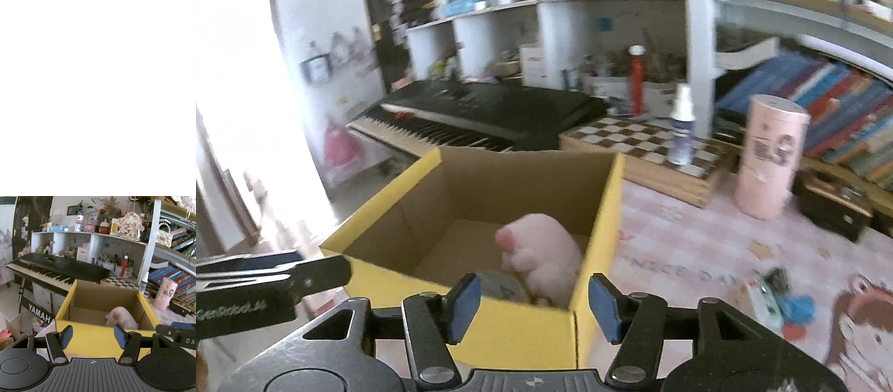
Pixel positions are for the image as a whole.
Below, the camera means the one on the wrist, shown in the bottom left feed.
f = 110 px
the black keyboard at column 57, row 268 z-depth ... 716 millimeters
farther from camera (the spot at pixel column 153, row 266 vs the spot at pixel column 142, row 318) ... the spot at pixel column 153, row 266
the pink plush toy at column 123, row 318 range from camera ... 316 millimeters
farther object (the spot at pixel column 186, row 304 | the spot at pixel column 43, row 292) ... the spot at pixel column 43, row 292
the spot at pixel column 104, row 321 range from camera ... 389 millimeters
